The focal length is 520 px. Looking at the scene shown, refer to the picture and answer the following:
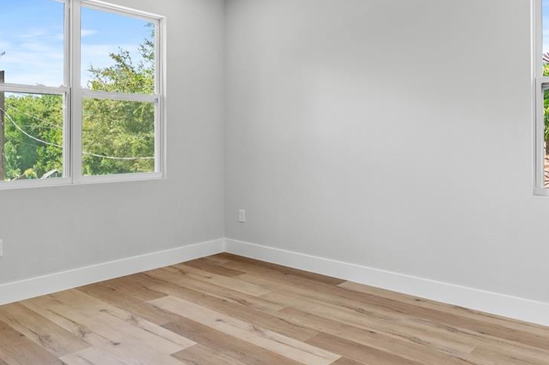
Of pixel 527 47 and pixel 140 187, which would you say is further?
pixel 140 187

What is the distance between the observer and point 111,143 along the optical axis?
13.8ft

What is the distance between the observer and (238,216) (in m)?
5.15

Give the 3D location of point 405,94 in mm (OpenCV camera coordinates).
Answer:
(946, -669, 3985)

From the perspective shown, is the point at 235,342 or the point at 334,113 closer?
the point at 235,342

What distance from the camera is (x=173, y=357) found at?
110 inches

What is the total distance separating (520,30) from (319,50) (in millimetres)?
1546

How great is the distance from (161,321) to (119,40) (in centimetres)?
236

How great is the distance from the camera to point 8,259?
3.45 m

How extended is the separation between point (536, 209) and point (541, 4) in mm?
1296

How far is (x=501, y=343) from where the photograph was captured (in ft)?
10.4

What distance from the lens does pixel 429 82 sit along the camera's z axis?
3.86 m

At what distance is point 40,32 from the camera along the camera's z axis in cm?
363

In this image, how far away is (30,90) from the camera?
11.7 ft

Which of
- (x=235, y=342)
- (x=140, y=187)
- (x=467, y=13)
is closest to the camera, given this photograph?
(x=235, y=342)

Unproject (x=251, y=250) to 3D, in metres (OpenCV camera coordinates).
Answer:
(-0.24, 0.64, 5.05)

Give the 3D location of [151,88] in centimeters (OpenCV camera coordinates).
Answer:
(-112, -84, 452)

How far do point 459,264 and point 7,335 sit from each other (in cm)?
295

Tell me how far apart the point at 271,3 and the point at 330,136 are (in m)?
1.39

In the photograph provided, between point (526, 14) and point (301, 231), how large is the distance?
237 centimetres

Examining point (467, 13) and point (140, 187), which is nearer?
point (467, 13)

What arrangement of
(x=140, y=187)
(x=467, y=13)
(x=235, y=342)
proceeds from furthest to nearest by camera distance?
(x=140, y=187)
(x=467, y=13)
(x=235, y=342)

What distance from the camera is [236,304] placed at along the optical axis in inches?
145
